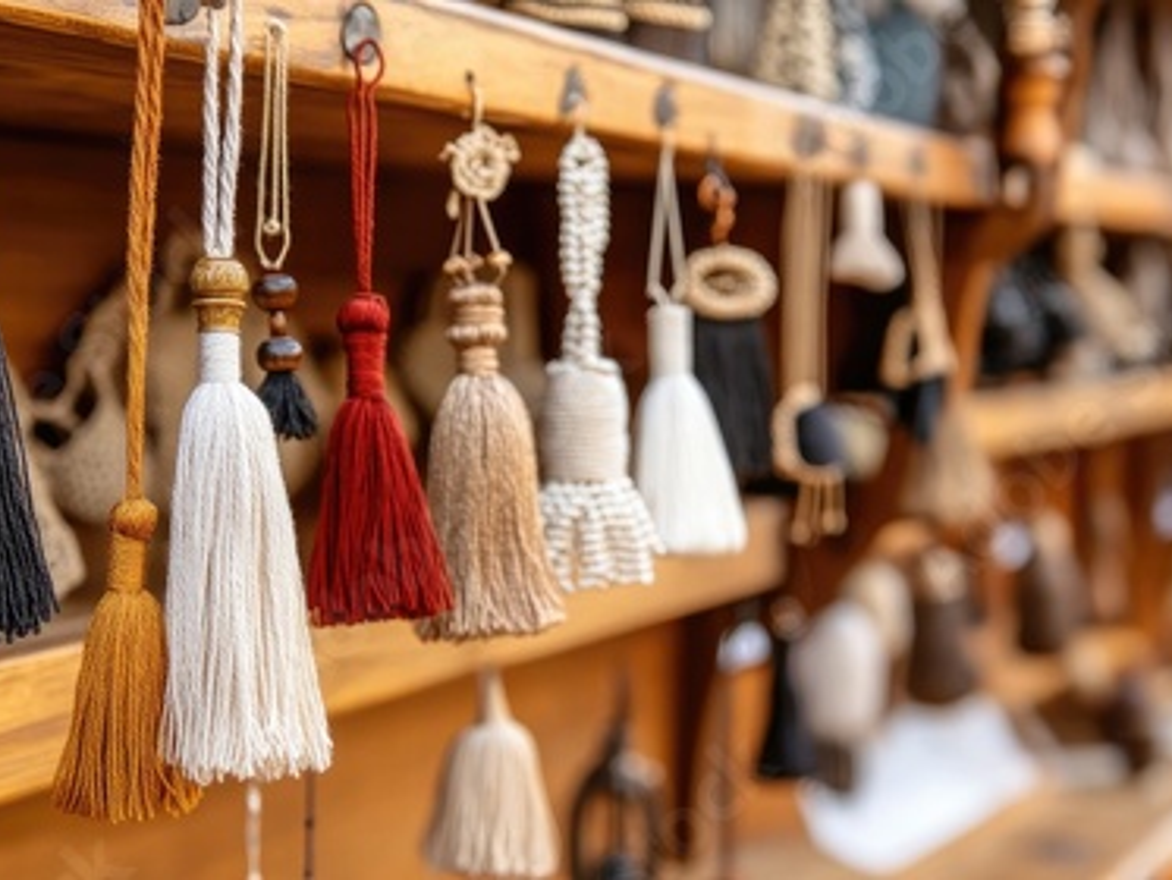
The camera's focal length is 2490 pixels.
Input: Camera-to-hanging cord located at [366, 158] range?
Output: 80.1 cm or so.
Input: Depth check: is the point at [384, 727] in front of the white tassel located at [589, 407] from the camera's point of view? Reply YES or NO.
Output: NO
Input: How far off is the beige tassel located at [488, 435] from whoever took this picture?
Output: 83.3 cm or so.
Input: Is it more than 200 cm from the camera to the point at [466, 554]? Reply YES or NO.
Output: NO
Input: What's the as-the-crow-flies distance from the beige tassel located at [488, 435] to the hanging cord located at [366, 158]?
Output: Around 10.2 cm.
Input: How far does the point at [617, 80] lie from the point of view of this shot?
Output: 95.1 cm.
